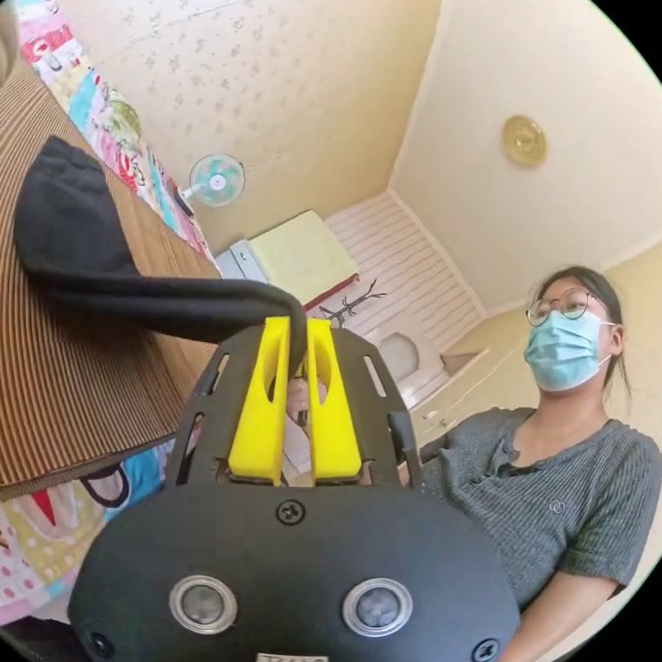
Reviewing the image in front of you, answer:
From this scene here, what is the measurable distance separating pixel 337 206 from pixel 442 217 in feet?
4.639

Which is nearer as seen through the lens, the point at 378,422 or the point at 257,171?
the point at 378,422

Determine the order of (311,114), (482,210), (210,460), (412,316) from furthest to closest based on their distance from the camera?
(412,316)
(482,210)
(311,114)
(210,460)

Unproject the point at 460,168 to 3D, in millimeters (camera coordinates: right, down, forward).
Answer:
(1429, -1687, 2045)

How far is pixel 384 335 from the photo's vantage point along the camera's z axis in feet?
9.672

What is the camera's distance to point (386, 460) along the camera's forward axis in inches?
2.58

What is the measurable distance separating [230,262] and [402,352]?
2.281m

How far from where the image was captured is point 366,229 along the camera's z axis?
315.7 centimetres

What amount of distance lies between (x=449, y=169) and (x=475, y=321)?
1.991 metres

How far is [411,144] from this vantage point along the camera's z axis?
92.43 inches

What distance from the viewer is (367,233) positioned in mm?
3148

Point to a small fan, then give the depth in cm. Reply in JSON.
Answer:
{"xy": [216, 178], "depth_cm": 130.1}

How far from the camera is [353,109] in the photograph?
5.474 feet

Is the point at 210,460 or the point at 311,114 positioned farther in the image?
the point at 311,114

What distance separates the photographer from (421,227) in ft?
10.596

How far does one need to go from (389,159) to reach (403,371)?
8.882 ft

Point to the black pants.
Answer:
(70, 225)

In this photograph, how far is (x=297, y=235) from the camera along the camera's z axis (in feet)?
8.854

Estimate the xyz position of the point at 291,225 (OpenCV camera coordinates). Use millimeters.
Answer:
(-451, -1259, 2706)
